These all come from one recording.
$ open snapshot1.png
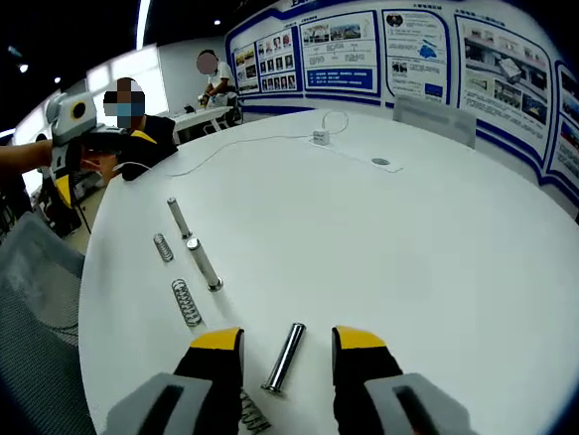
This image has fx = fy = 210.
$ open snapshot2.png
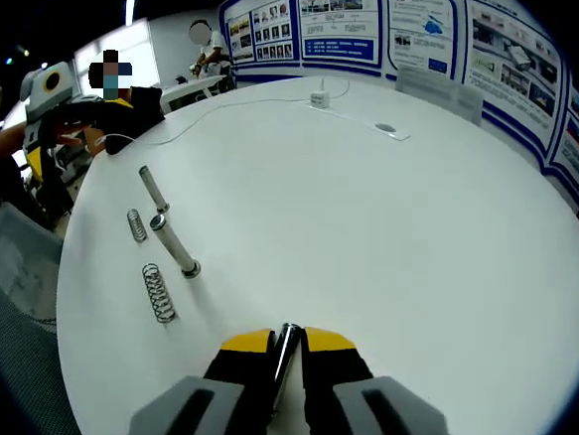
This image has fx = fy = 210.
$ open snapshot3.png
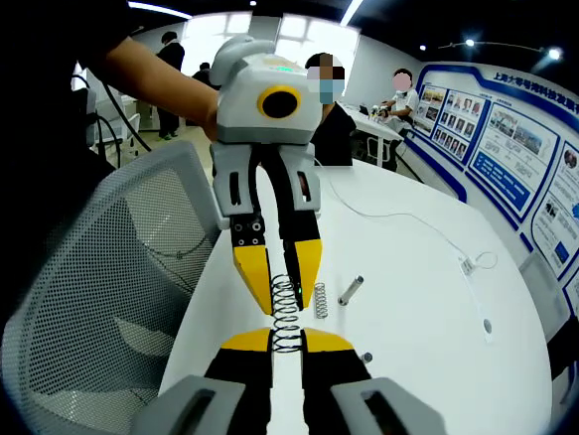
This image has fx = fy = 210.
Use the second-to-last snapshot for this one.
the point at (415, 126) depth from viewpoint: 37 cm
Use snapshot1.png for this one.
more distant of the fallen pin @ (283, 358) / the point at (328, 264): the point at (328, 264)
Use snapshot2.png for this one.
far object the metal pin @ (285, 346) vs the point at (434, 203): the point at (434, 203)
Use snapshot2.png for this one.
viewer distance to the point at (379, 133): 33 cm
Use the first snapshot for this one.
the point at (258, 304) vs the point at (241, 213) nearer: the point at (258, 304)
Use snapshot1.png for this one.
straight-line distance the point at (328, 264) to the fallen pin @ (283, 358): 10 cm
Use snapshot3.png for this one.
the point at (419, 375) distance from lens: 19 cm
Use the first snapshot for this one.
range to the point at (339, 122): 76 cm
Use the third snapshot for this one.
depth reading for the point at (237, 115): 12 cm
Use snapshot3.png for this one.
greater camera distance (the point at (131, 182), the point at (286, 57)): the point at (286, 57)
